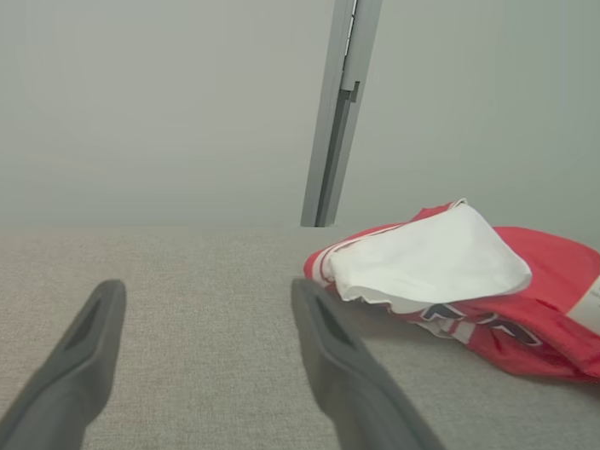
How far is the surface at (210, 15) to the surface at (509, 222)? From the surface at (210, 15) to the surface at (509, 222) it is 68.7 cm.
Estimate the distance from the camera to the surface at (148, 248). The distance between the lens and the surface at (148, 248) is 39.5 cm.
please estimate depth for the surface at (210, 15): The camera sees the surface at (210, 15) at a depth of 63.4 cm.
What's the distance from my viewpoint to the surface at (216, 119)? Along the camera's viewing axis, the surface at (216, 119) is 69.7 cm out.
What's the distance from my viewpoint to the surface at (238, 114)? Along the camera's viewing axis, the surface at (238, 114) is 70.3 cm out.
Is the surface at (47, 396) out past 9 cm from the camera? No
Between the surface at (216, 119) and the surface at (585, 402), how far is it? The surface at (585, 402) and the surface at (216, 119) sit about 59.3 cm from each other.
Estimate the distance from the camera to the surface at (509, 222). In this image, the depth of the surface at (509, 222) is roughly 92.1 cm.
